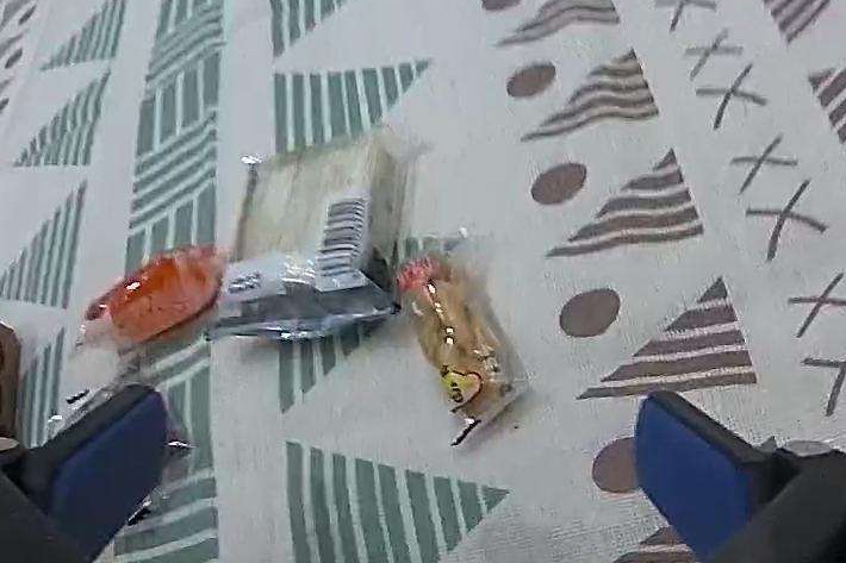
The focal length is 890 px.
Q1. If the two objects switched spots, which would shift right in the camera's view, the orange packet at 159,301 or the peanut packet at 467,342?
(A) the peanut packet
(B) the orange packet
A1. (B) the orange packet

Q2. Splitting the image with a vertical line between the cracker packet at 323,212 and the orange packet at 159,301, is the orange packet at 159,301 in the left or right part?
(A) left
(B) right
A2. (A) left

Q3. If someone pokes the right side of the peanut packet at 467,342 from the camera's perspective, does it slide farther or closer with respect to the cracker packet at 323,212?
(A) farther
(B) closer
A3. (B) closer

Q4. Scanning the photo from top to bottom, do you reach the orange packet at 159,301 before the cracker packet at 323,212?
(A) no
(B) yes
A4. (A) no

